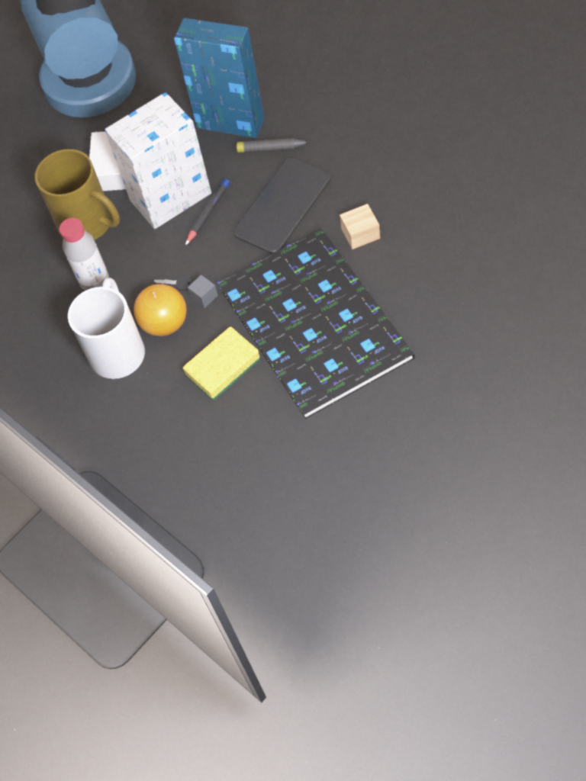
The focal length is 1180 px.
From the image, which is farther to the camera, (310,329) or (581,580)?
(310,329)

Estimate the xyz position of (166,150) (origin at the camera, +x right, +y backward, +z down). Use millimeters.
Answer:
(-168, -1562, -319)

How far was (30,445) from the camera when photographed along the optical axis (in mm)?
1006

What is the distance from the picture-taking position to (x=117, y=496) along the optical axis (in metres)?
1.46

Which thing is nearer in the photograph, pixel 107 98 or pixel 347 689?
pixel 347 689

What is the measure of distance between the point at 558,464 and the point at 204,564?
0.45 metres

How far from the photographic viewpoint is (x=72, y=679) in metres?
1.37

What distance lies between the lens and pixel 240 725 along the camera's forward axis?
4.344ft

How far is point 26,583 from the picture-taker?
1.42 meters

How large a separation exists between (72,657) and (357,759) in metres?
0.35

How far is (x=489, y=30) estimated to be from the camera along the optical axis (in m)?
1.78

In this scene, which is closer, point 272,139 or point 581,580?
point 581,580

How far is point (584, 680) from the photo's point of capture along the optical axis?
1310 mm

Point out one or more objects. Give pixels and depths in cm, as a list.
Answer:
- sponge (221, 363): 152.2 cm
- block (359, 226): 159.4 cm

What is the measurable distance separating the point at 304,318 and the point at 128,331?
23.3 cm

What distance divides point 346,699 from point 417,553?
0.19 metres

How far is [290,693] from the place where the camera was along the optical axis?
1.34m

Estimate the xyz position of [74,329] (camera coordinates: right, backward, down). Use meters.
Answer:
(-0.274, -1.474, -0.076)
